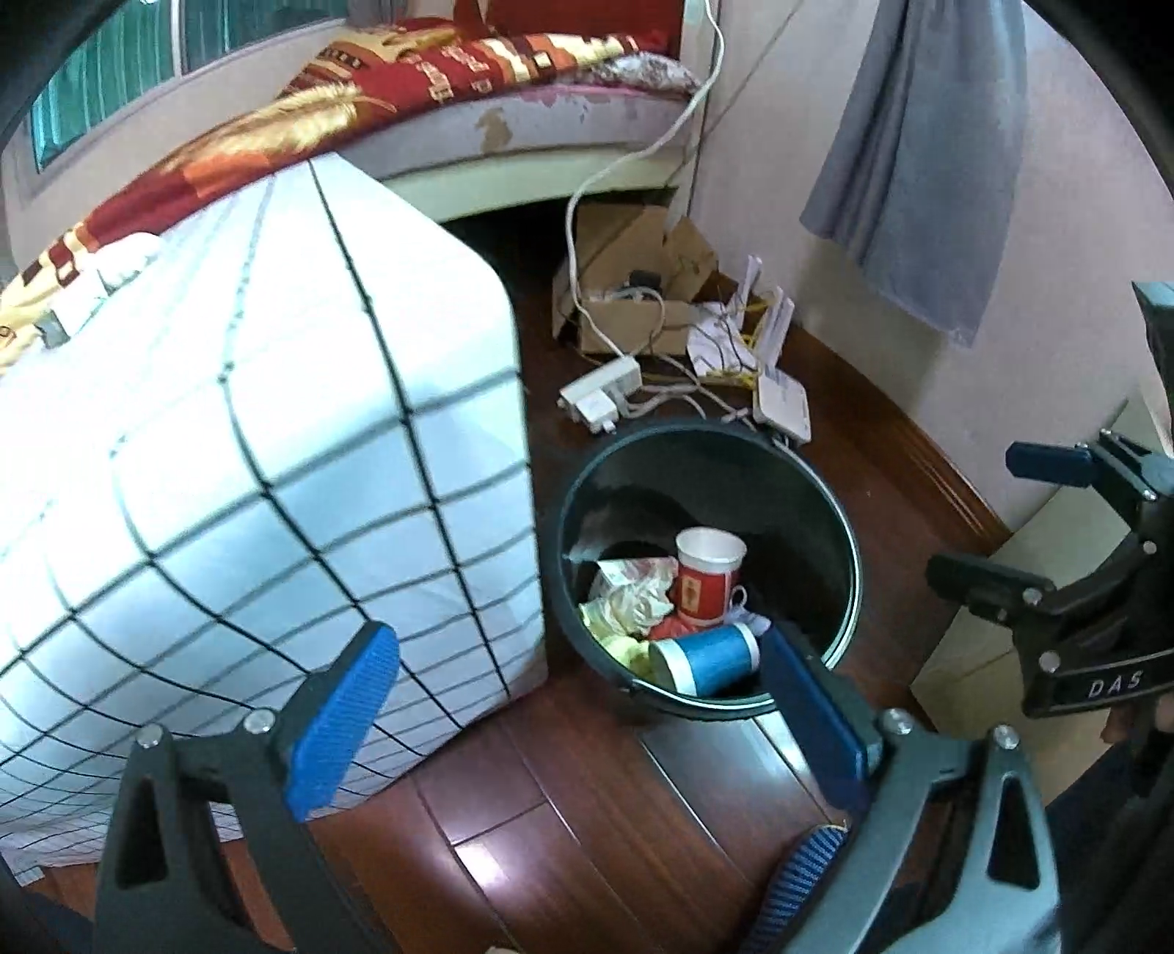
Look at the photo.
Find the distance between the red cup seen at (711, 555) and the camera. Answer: 408mm
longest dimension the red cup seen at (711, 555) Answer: 97mm
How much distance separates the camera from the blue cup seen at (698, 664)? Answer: 344mm
